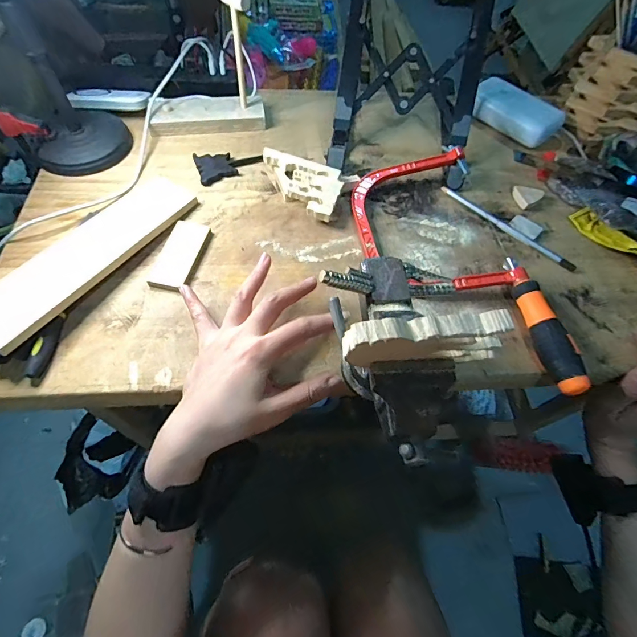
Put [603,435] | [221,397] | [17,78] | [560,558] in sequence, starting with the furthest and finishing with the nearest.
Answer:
[17,78] → [560,558] → [603,435] → [221,397]

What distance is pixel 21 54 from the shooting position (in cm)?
127.6

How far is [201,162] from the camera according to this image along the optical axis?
44.2 cm

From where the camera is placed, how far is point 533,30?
1436mm

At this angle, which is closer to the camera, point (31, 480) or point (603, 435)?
point (603, 435)

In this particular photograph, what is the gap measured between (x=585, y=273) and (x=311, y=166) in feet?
1.041

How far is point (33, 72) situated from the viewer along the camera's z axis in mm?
1314

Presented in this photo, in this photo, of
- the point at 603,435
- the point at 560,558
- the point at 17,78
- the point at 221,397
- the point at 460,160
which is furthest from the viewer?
the point at 17,78

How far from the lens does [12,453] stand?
2.620 feet

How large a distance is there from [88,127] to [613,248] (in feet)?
2.043

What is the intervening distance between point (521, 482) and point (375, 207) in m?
0.712

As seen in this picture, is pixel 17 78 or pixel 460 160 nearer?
pixel 460 160

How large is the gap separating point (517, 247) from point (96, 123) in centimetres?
51.4

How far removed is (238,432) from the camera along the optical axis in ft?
0.863

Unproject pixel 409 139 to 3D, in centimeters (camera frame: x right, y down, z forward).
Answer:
(12.1, -23.7, 50.0)

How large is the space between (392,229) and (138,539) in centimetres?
36.1

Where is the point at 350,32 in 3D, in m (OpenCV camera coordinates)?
(0.038, -0.335, 0.440)

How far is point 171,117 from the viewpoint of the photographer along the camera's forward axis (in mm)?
465

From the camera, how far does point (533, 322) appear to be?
34.4cm

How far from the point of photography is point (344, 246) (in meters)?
0.400

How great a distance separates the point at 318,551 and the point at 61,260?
0.771 metres

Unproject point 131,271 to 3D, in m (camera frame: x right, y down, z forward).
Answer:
(-0.182, -0.046, 0.366)

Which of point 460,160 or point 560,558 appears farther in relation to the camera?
point 560,558
